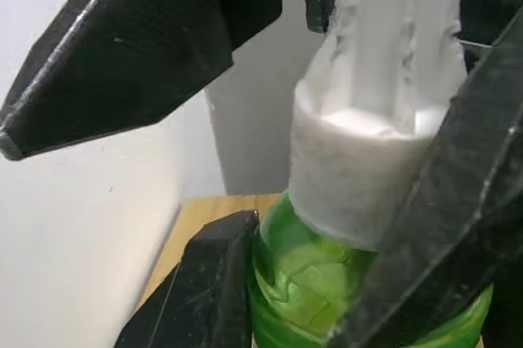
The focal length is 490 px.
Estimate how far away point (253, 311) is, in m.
0.077
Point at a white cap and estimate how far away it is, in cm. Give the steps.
Pixel: (383, 77)
Edges: (317, 54), (449, 98)
Apparent span = sqrt((449 - 317)^2 + (98 - 54)^2) = 139 px
Physical span: about 1.8 cm
Depth = focal length * physical span / apparent span = 490 * 1.8 / 139 = 6.3 cm
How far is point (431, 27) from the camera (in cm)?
5.9
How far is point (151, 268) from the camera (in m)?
0.493
